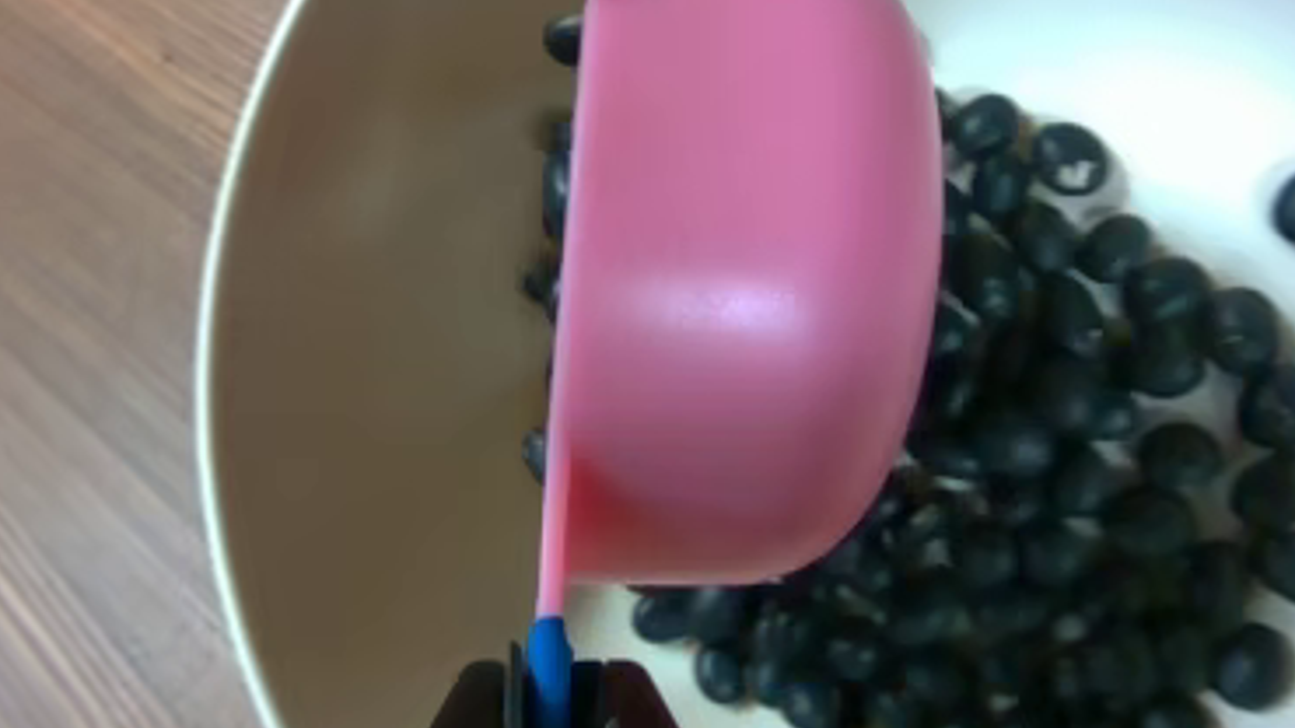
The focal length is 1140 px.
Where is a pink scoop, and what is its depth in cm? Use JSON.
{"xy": [754, 246], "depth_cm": 9.1}
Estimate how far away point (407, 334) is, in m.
0.175
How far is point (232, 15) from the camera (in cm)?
29.2
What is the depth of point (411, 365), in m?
0.176
